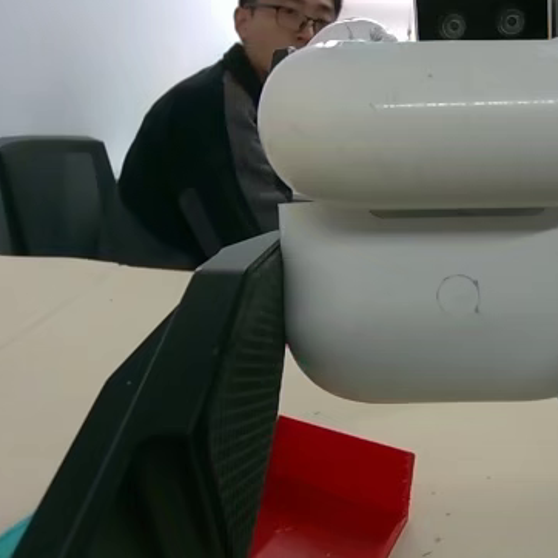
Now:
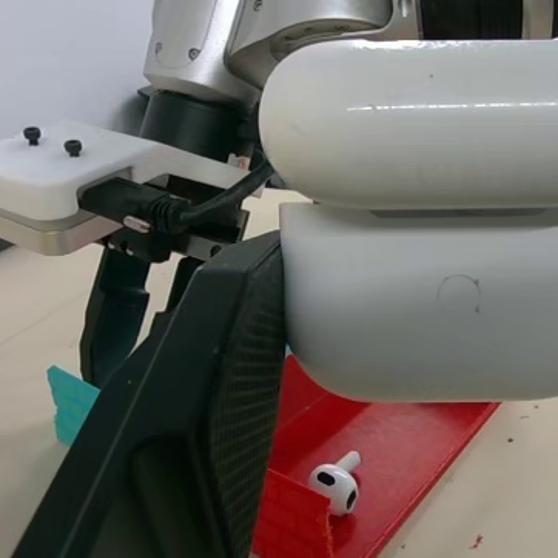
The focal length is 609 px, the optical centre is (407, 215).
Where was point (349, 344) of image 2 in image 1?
moved
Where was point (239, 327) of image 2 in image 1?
on the gripper
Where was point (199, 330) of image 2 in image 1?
on the gripper
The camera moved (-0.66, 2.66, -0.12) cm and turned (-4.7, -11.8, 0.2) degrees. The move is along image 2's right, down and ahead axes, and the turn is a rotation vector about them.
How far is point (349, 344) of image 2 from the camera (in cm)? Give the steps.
In image 1: it moved, so can't triangulate
Depth by eye ≈ 8.8 cm
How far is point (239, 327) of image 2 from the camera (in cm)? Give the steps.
In image 1: it moves with the camera, so can't triangulate
Depth by eye ≈ 7.0 cm
